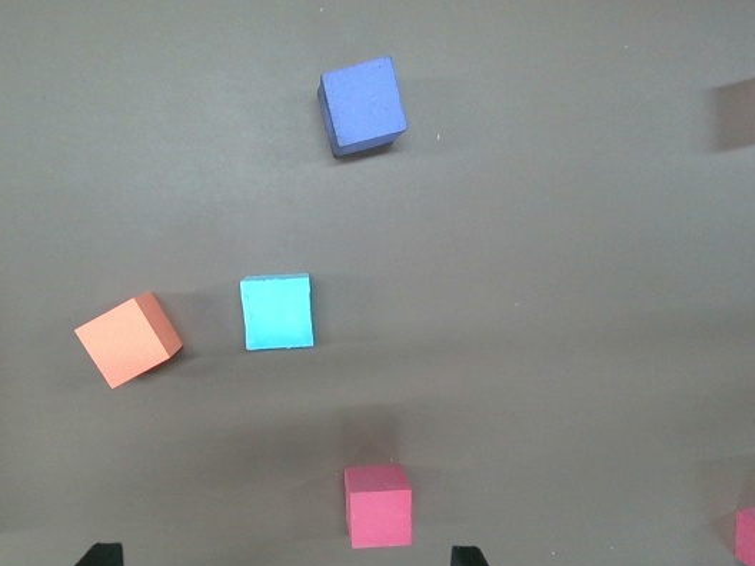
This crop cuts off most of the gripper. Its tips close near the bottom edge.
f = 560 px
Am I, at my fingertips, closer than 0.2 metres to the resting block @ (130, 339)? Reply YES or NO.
NO
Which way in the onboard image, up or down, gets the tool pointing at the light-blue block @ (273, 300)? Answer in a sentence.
In the wrist camera image, pointing straight at the light-blue block @ (273, 300) requires the gripper to move up.
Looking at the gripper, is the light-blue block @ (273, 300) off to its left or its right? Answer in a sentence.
Measured against the claw, the light-blue block @ (273, 300) lies left.
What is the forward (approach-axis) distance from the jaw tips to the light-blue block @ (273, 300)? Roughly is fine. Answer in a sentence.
Moving straight along its axis, the tool tip reaches the level of the light-blue block @ (273, 300) after 0.32 metres.
